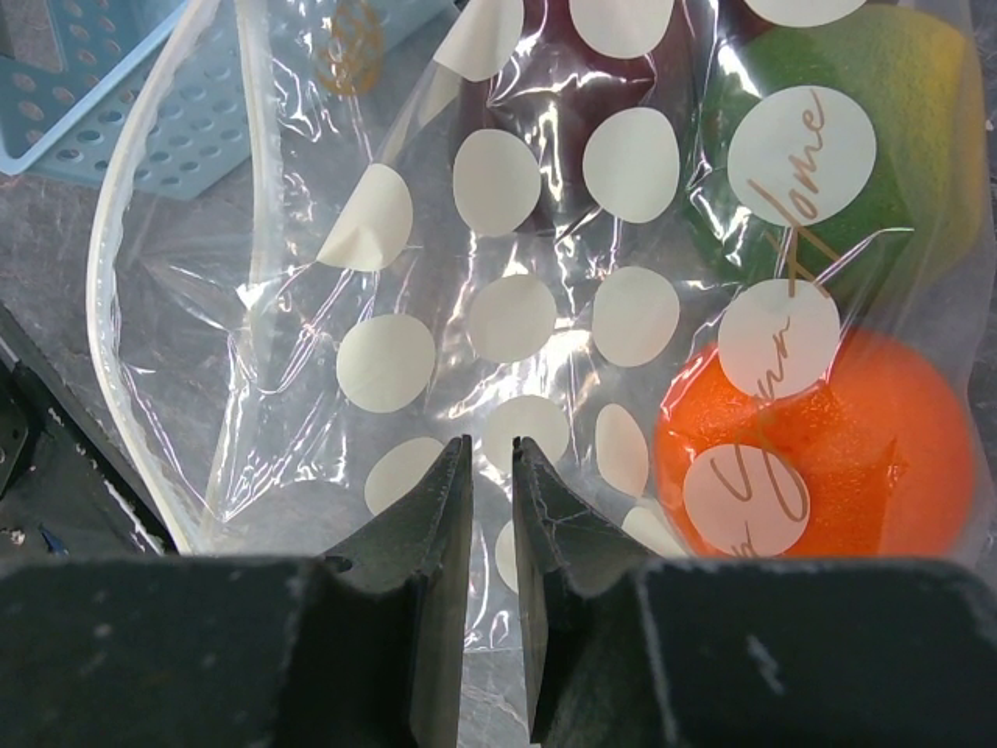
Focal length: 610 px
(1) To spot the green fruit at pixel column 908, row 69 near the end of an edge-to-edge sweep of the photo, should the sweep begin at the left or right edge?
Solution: left
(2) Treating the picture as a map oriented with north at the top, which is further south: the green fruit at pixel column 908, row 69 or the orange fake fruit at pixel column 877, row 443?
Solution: the orange fake fruit
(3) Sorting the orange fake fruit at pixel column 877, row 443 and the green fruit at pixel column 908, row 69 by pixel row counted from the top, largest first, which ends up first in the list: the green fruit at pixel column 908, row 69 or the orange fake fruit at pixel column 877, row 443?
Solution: the orange fake fruit
